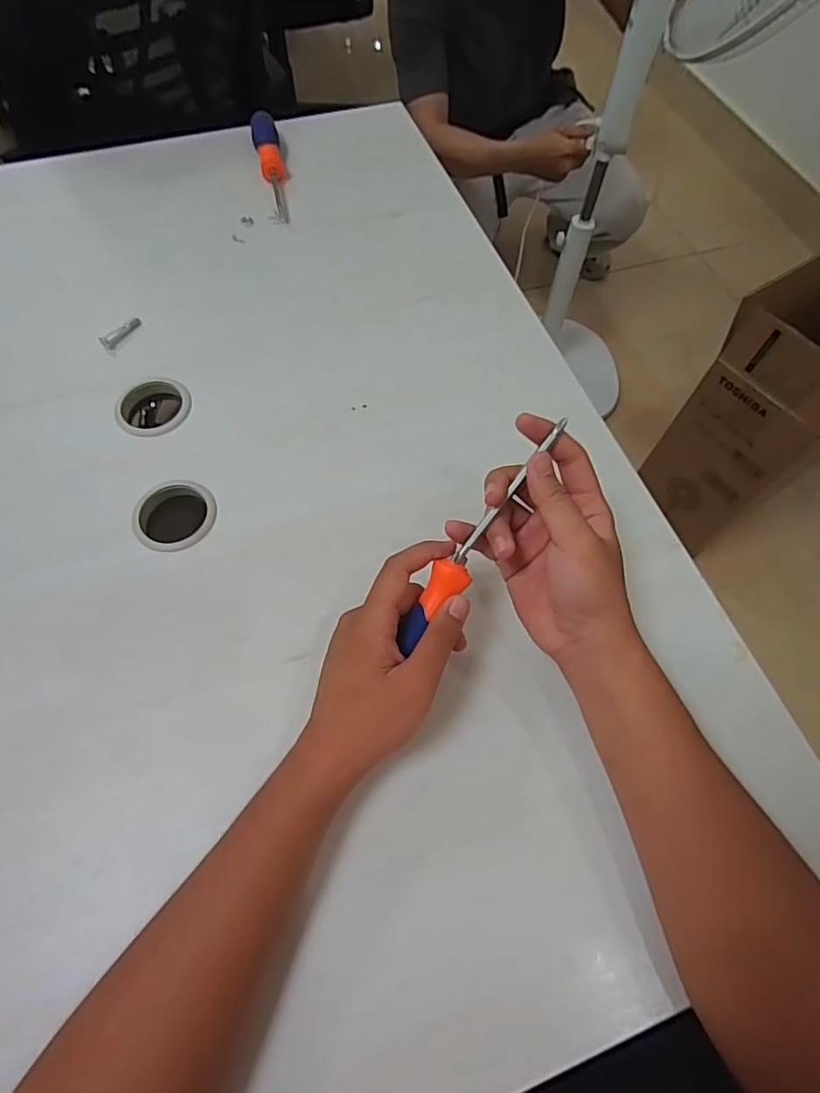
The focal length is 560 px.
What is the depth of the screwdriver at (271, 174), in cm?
65.4
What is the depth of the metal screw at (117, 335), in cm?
54.6
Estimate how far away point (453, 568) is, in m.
0.359
